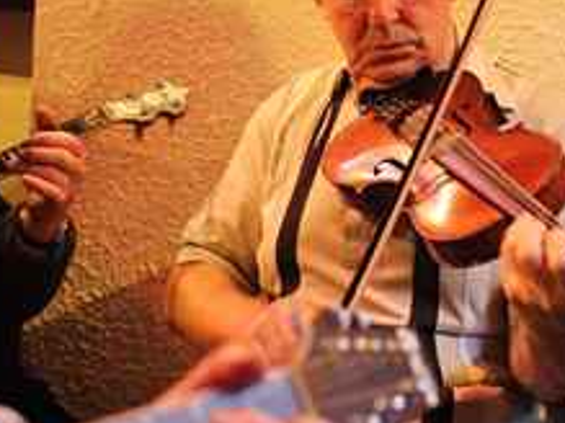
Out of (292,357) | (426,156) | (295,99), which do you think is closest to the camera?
(292,357)

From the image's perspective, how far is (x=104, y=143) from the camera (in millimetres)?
2373

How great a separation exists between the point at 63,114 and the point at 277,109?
44cm

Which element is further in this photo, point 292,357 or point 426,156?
point 426,156

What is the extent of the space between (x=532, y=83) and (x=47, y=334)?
94 centimetres

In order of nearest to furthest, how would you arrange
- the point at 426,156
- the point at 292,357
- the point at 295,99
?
1. the point at 292,357
2. the point at 426,156
3. the point at 295,99

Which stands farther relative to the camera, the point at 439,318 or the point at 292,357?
the point at 439,318

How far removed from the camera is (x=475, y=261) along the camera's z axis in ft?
6.00

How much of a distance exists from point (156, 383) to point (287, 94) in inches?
22.2

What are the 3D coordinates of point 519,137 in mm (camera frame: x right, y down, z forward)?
(317, -98, 1872)

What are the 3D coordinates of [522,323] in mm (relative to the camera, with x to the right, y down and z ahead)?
(302, 140, 1782)

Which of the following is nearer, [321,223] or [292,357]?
[292,357]

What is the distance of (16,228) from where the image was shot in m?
2.15

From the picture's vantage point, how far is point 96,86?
236 centimetres

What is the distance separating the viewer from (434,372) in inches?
73.4

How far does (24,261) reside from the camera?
7.00ft

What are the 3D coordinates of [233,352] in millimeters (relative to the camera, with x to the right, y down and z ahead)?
(-38, 107, 1087)

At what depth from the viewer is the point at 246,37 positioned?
2.32 meters

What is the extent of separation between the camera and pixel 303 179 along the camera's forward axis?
201 centimetres

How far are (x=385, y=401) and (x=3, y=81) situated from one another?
5.42 feet

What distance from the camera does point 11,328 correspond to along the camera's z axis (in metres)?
2.22

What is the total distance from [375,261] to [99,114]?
2.09ft

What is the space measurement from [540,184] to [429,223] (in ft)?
0.50
